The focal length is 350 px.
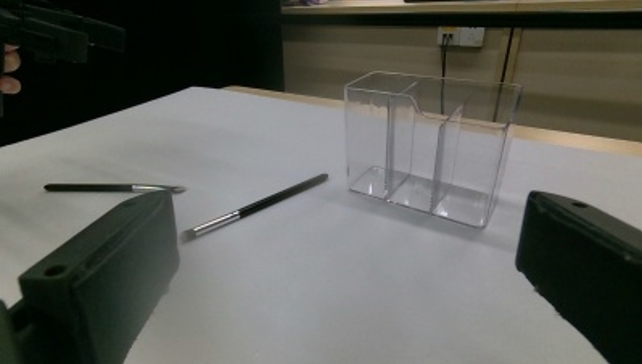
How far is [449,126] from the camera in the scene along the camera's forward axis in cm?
25.4

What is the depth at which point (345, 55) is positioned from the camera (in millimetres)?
1661

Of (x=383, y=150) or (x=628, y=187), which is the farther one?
(x=628, y=187)

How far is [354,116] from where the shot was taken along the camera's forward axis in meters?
0.296

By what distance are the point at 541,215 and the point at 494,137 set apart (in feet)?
0.578

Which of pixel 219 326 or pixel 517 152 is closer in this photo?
pixel 219 326

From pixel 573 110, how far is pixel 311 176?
1.341m

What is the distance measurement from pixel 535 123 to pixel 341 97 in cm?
85.7

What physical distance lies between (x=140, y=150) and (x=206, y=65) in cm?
97.8

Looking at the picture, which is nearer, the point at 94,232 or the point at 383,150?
the point at 94,232

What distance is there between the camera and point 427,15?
3.500 ft

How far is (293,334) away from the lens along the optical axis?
0.205m

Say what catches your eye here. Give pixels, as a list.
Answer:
- clear plastic organizer (428, 147)

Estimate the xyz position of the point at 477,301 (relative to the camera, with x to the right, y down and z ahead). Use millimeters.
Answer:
(96, 74, 218)

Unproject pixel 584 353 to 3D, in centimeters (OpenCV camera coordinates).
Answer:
(13.8, 9.0, 18.6)

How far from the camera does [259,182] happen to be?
36.0 cm

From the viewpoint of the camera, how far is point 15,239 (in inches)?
11.76

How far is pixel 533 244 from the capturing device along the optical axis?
8.5cm
